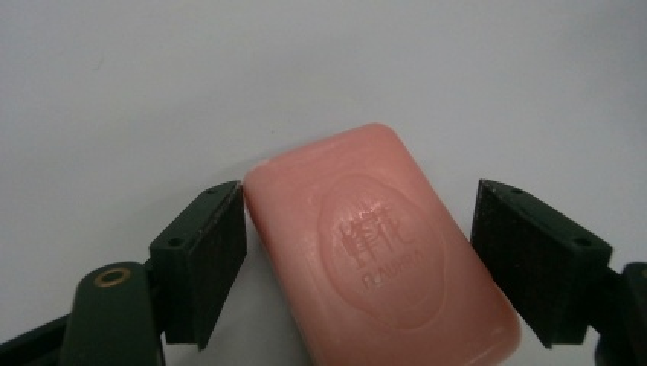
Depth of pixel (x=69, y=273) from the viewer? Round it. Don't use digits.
ten centimetres
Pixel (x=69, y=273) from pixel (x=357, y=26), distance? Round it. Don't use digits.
sixteen centimetres
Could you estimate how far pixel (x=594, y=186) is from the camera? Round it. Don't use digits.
fourteen centimetres
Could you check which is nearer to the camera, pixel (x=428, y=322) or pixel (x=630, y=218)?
pixel (x=428, y=322)
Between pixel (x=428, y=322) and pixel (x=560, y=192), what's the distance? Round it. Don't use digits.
ten centimetres
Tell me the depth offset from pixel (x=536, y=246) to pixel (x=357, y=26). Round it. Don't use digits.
nine centimetres
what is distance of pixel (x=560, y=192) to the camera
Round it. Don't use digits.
thirteen centimetres
